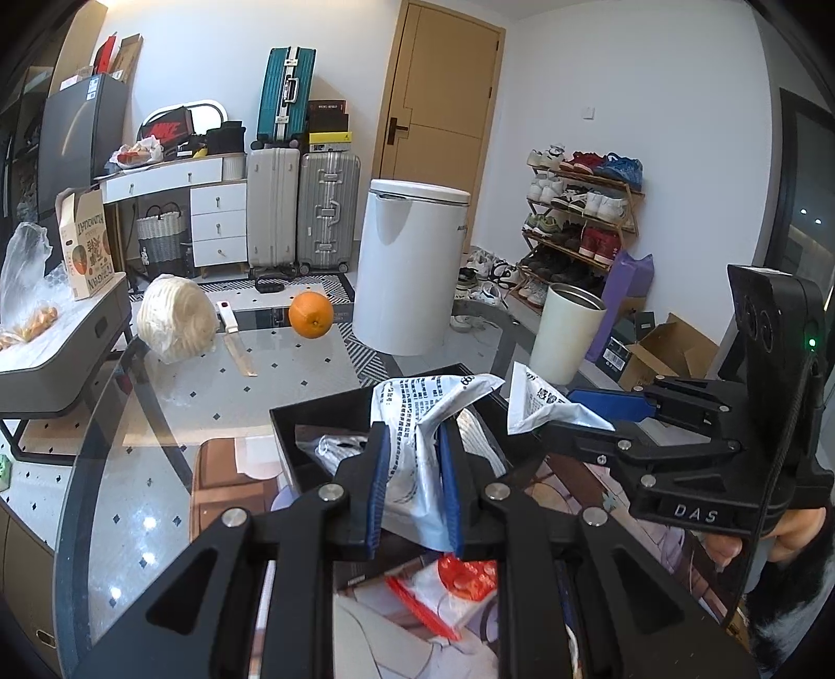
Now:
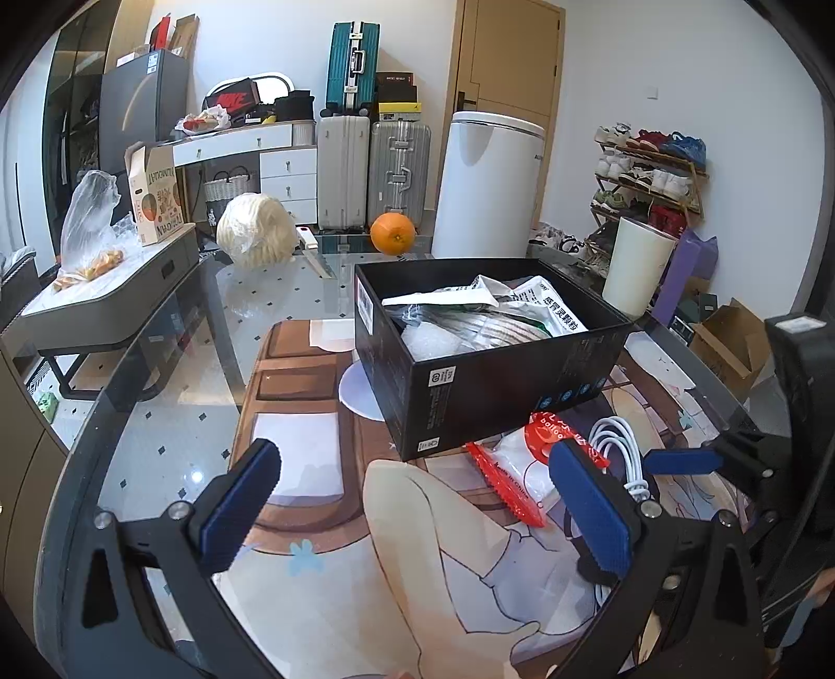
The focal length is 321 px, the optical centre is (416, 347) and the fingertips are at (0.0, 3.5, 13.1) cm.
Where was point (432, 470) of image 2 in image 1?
[361, 598]
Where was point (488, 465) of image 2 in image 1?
[407, 598]
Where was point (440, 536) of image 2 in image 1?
[374, 652]
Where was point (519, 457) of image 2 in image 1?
[433, 591]
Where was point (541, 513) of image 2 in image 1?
[457, 632]
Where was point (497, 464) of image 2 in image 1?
[414, 597]
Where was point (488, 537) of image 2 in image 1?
[414, 650]
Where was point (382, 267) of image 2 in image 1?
[290, 407]
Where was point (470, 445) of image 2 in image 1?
[391, 579]
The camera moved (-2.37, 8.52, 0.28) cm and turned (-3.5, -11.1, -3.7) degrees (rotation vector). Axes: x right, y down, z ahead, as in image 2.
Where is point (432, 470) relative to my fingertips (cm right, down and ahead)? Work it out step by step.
Same point in image 1: (361, 598)
Lens distortion: too large to triangulate
Estimated depth ≈ 17.6 cm
Right of the camera ≈ 1.0 cm
Down from the camera ≈ 7.1 cm
Offset = (right, down, depth) - fingertips = (1.0, 7.1, 17.6) - (0.0, 3.5, 13.1) = (1.0, 3.6, 4.5) cm
If I closed now, would that point be between the fingertips? no
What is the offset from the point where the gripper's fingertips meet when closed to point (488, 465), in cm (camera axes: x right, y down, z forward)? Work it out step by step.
Same point in image 1: (407, 598)
Lens distortion: too large to triangulate
Estimated depth ≈ 16.5 cm
Right of the camera ≈ 4.0 cm
Down from the camera ≈ 6.5 cm
Offset = (right, down, depth) - fingertips = (4.0, 6.5, 16.5) - (0.0, 3.5, 13.1) = (4.0, 3.0, 3.4) cm
If I closed now, would that point be between the fingertips? no
